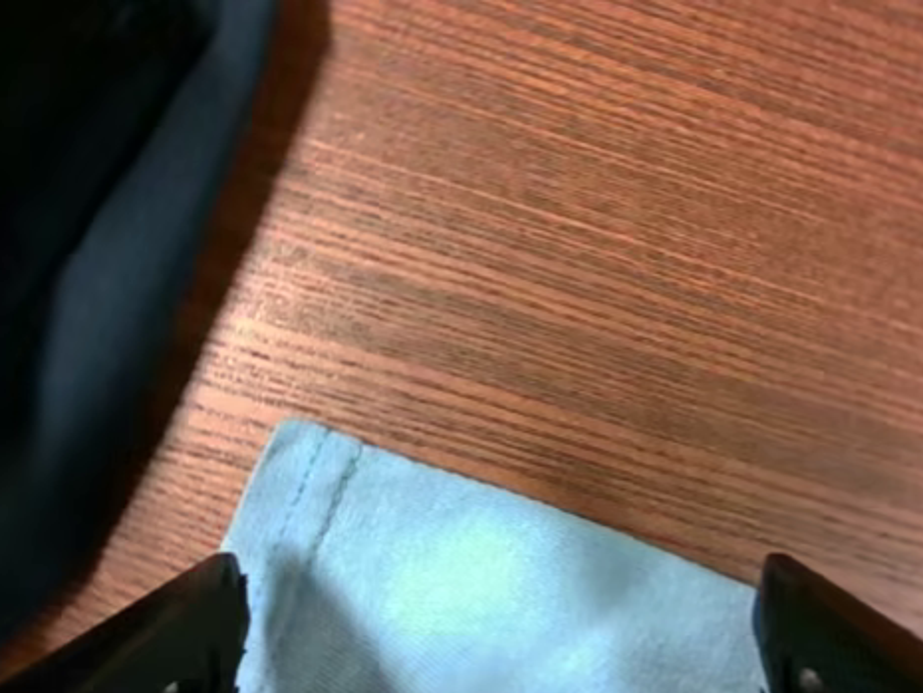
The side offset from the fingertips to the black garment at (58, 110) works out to 6.8 cm left.
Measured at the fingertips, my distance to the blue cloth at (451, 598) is 2.4 cm.
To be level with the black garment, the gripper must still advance 3.3 cm.
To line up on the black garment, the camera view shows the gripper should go up.
